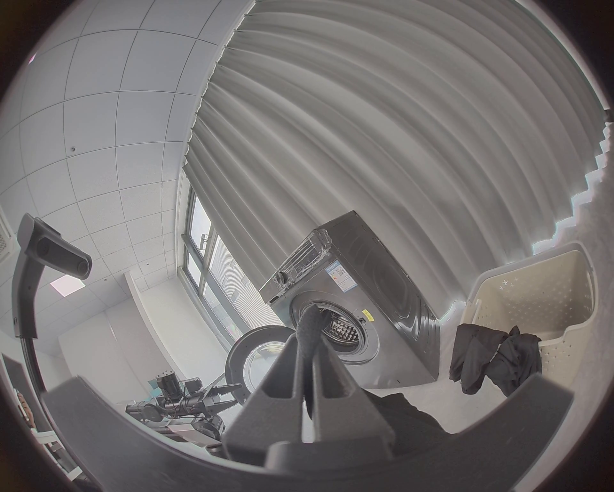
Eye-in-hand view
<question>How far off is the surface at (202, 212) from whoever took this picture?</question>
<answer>Depth: 2.32 m.</answer>
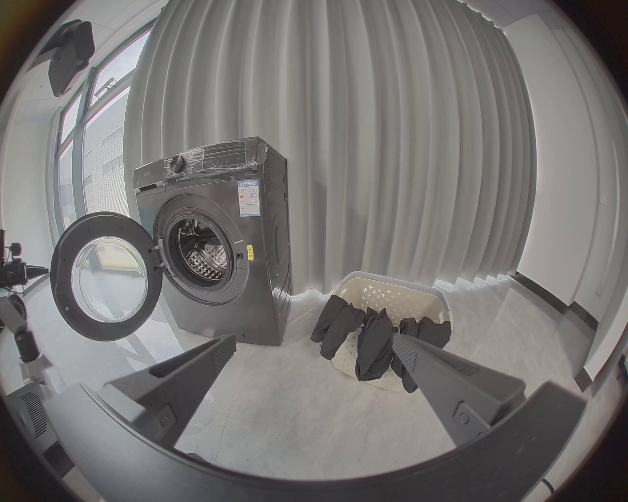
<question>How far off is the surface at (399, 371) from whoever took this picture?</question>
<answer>Depth: 0.40 m.</answer>
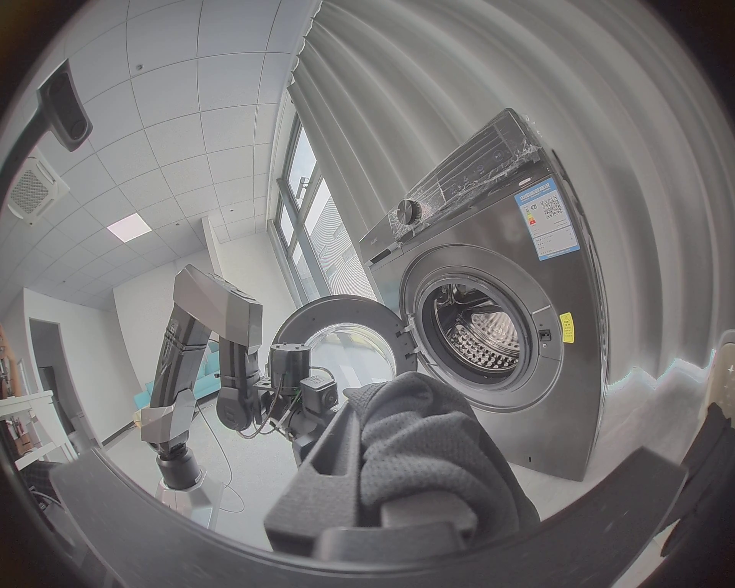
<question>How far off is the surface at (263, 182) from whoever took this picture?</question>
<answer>Depth: 2.64 m.</answer>
